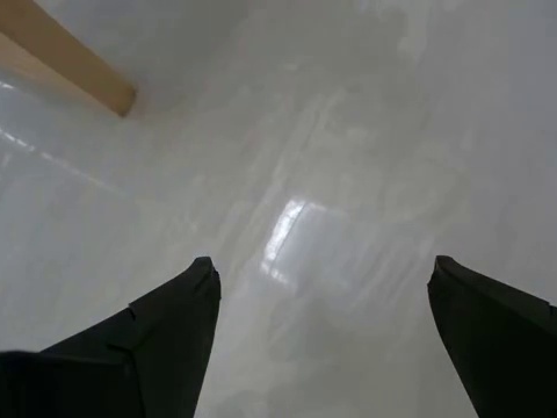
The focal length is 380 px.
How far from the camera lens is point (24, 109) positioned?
0.25 m

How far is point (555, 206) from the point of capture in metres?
0.17

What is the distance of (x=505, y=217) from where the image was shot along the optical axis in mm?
175

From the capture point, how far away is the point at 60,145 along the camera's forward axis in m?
0.24

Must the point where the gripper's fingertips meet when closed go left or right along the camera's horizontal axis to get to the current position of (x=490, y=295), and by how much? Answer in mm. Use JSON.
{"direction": "right", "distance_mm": 31}

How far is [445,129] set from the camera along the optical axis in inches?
7.46

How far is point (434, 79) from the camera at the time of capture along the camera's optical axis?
0.641 feet

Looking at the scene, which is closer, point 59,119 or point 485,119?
point 485,119

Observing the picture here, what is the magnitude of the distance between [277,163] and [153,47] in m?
0.11

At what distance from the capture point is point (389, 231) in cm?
18.6

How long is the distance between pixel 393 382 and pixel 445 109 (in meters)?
0.14

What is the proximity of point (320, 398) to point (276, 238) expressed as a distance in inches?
3.20

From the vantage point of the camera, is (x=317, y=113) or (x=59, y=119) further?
(x=59, y=119)

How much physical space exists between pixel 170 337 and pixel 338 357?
0.13m

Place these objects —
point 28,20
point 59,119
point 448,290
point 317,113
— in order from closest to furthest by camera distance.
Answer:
point 448,290, point 28,20, point 317,113, point 59,119

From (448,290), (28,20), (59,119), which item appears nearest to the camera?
(448,290)

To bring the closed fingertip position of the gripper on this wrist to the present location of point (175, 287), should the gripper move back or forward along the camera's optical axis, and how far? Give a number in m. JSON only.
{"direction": "back", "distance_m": 0.024}

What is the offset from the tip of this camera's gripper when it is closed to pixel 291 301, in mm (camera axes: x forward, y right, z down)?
(82, -6, 27)

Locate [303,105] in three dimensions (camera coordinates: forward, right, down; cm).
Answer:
(20.9, 1.4, -5.8)

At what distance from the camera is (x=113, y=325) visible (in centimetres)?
6.7

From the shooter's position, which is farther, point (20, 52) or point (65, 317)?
point (20, 52)

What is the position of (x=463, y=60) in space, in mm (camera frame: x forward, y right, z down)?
(194, 97, -78)

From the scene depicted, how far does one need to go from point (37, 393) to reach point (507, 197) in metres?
0.19

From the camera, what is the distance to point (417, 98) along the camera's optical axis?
0.642 ft

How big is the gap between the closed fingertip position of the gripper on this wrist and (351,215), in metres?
0.09

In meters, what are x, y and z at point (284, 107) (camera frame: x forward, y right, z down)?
(0.211, 0.004, -0.057)

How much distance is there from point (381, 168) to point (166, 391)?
6.03 inches
